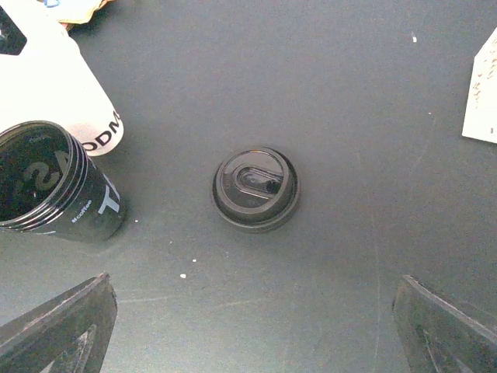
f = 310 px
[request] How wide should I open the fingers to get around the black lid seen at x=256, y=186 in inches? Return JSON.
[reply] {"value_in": 3.3}
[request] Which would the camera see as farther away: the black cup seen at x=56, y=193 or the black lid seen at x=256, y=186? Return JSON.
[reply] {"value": "black lid"}
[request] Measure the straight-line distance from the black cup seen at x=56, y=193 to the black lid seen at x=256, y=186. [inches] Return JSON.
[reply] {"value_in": 6.3}
